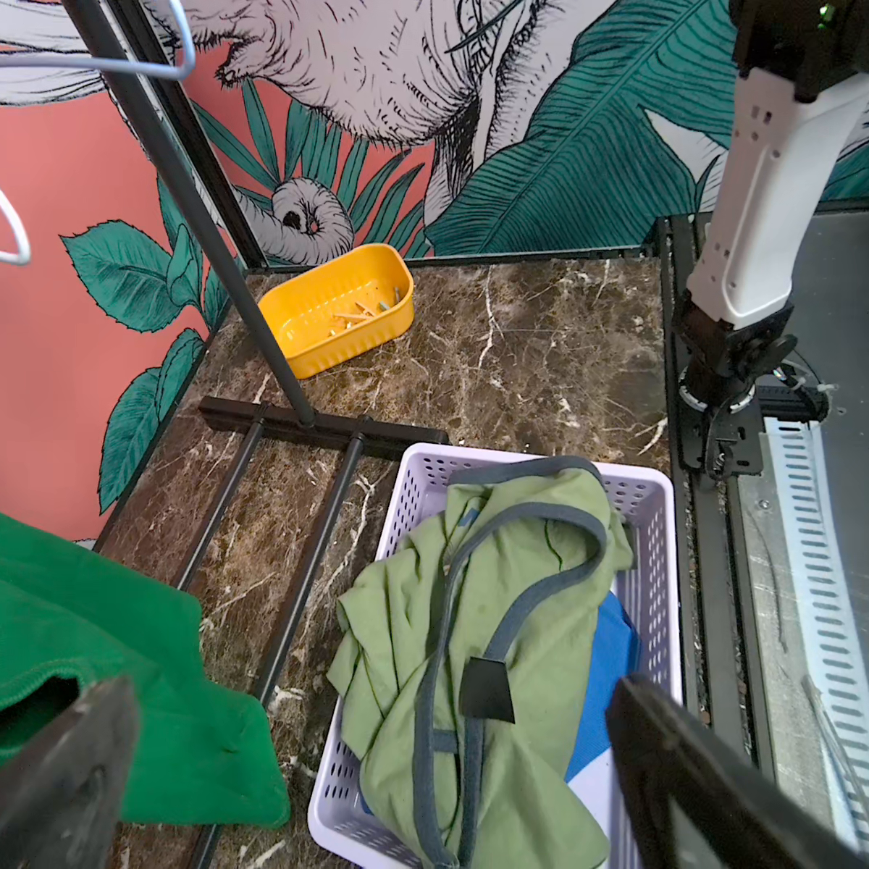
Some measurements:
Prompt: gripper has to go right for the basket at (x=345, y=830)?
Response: No

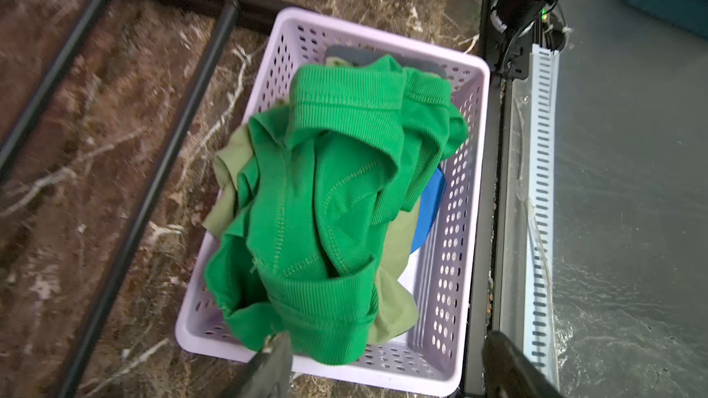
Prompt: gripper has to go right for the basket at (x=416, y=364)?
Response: Yes

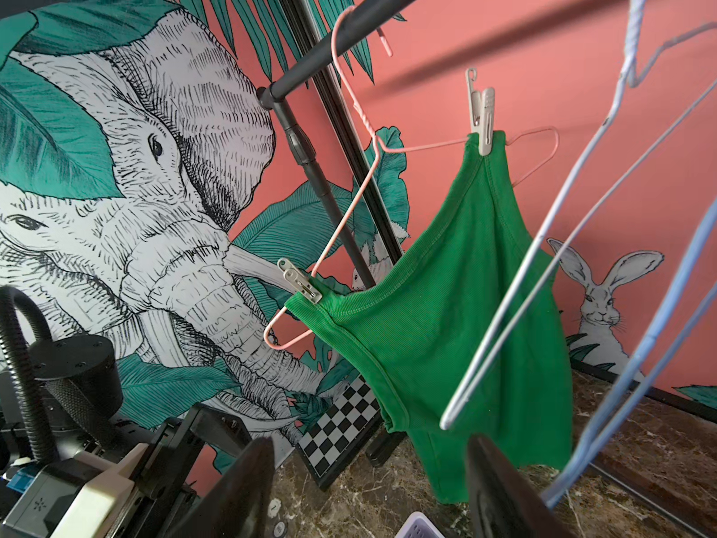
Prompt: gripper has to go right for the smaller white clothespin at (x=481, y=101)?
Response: Yes

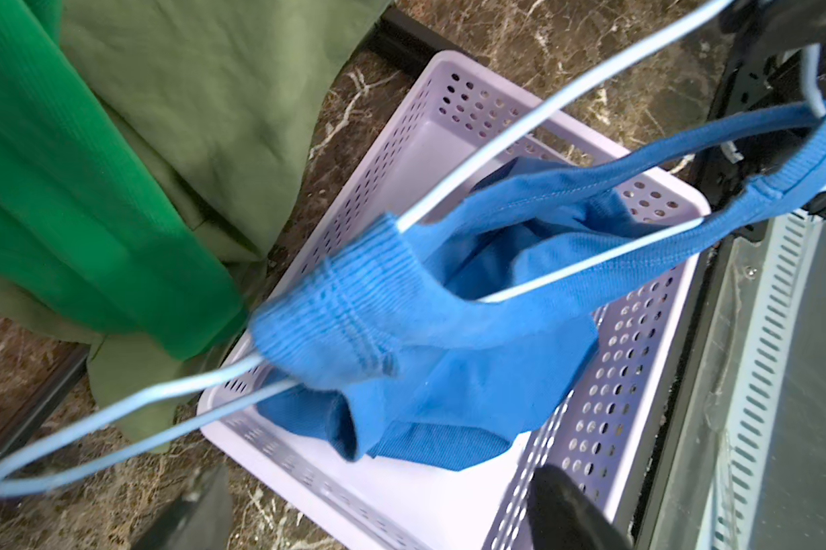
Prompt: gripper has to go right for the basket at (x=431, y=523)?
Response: Yes

